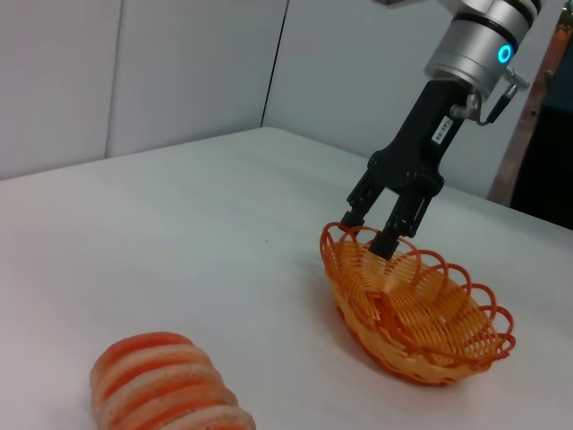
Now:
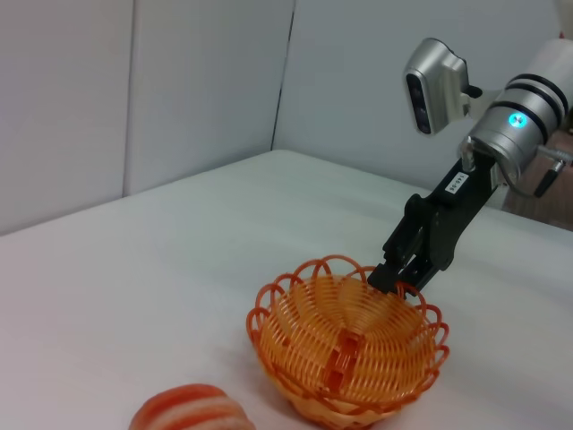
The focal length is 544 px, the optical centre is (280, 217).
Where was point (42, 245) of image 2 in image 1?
[18, 197]
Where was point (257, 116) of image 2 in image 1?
[248, 91]
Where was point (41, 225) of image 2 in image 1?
[19, 178]
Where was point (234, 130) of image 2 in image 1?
[223, 102]
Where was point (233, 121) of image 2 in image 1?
[223, 93]
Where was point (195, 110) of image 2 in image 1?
[185, 77]
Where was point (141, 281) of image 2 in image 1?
[118, 239]
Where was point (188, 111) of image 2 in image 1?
[177, 77]
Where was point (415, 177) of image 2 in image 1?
hidden
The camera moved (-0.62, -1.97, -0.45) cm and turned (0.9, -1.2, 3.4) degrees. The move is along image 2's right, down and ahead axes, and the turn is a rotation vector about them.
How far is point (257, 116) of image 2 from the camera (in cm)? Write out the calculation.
Same point in image 1: (248, 91)
Lens distortion: small
Corrected for the turn = (248, 91) rotated by (-0.9, 1.2, -3.4) degrees = (252, 102)
Disparity in y = 102 - 116 = -14 px
Pixels from centre = 102 - 217 = -115 px
Depth = (focal length * move down - pixels from centre * move ahead) / disparity = (544 * (-1.97) - (-115) * (-0.45)) / (-14) = (-1071.68 - 51.75) / (-14) = -1123.43 / (-14) = 80.2 cm
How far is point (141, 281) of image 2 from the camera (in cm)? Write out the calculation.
Same point in image 1: (118, 239)
Lens distortion: small
Corrected for the turn = (118, 239) rotated by (-0.9, 1.2, -3.4) degrees = (132, 257)
Disparity in y = 257 - 281 = -24 px
Pixels from centre = 257 - 217 = 40 px
Depth = (focal length * move down - pixels from centre * move ahead) / disparity = (544 * (-1.97) - 40 * (-0.45)) / (-24) = (-1071.68 - (-18)) / (-24) = -1053.68 / (-24) = 43.9 cm
